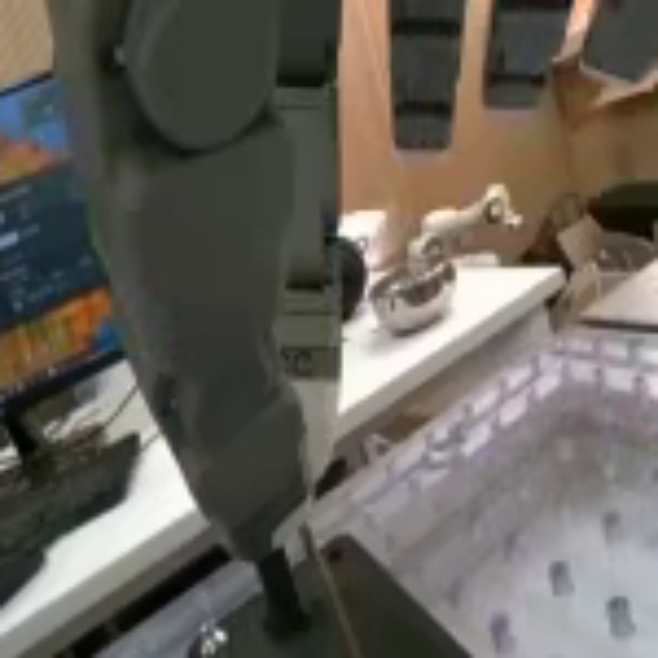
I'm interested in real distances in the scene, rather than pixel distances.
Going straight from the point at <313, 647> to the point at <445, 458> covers eleven centimetres.
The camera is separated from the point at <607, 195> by two hundred fifty-one centimetres.
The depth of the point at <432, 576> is twenty-two centimetres.
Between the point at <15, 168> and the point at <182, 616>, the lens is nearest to the point at <182, 616>.
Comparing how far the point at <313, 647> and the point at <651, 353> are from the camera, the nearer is the point at <313, 647>.
